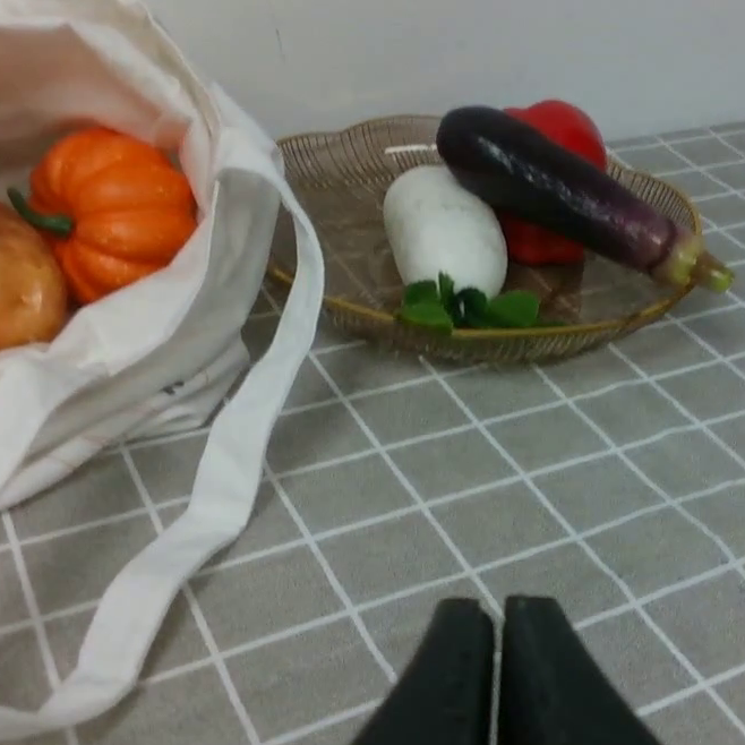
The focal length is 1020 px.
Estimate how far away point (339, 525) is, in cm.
39.3
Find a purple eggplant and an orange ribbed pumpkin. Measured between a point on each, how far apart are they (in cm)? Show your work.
Purple eggplant: at (555, 186), depth: about 49.5 cm
Orange ribbed pumpkin: at (112, 211), depth: about 44.1 cm
Gap in the image plane: about 19.6 cm
Depth gap = 49.5 - 44.1 = 5.4 cm
Total distance = sqrt(gap in the image plane^2 + depth gap^2) = sqrt(19.6^2 + 5.4^2) = 20.3 cm
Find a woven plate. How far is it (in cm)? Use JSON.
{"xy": [328, 181], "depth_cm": 58.9}
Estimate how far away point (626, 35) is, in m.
0.666
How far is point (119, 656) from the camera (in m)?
0.325
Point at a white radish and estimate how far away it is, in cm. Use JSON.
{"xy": [443, 225], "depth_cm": 48.8}
